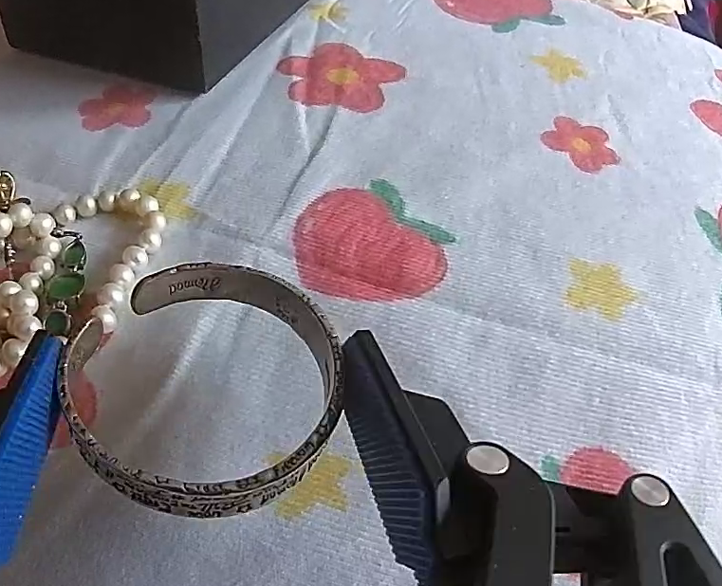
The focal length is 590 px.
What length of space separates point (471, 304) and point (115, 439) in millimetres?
104

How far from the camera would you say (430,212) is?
7.62 inches

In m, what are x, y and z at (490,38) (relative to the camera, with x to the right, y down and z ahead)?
(0.074, -0.127, 0.281)

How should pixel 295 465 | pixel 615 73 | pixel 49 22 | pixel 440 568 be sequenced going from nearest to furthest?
pixel 440 568 → pixel 295 465 → pixel 49 22 → pixel 615 73

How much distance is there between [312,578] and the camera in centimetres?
11.9

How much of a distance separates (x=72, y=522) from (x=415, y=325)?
0.10 metres

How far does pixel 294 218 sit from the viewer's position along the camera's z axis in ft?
0.61

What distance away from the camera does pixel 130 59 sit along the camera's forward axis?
0.725ft

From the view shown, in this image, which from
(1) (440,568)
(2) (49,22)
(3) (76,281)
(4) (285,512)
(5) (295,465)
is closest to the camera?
(1) (440,568)

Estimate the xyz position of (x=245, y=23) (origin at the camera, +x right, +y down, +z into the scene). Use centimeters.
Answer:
(-4.7, -11.6, 23.0)

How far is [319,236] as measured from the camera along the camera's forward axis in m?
0.18

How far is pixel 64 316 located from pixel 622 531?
0.14 meters

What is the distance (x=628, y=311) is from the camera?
6.89 inches

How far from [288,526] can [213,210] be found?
10.5 cm

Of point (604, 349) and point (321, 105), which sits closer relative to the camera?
point (604, 349)

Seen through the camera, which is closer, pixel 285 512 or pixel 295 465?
pixel 295 465

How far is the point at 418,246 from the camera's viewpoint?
18.4cm

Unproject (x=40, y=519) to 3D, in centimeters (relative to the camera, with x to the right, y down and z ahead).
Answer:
(-7.0, 5.7, 11.6)

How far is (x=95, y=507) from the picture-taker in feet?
0.40

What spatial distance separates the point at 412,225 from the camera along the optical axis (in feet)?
0.62

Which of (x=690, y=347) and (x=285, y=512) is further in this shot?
(x=690, y=347)

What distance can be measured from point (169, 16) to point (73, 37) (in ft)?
0.20
